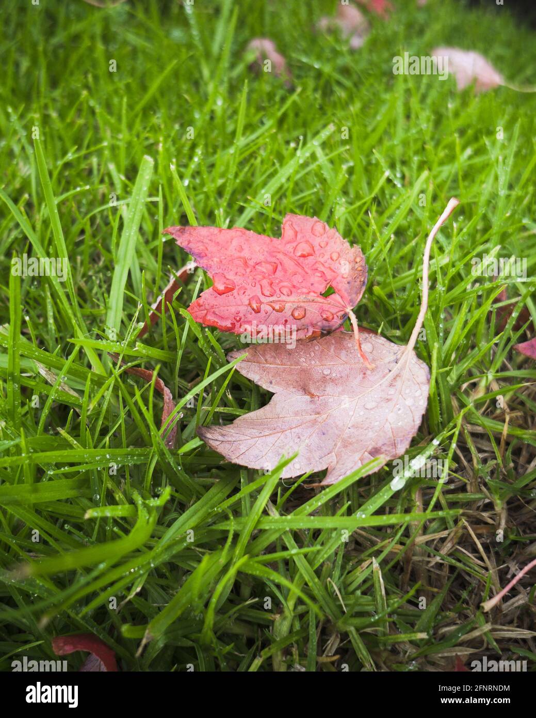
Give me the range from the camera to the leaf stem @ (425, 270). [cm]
19.2 cm
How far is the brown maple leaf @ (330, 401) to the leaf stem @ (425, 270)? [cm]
4.1 cm
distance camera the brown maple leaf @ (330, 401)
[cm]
18.4 cm
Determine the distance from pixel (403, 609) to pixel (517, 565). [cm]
3.1 cm
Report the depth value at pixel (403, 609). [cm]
18.1 cm
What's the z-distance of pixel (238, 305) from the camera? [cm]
18.8 cm
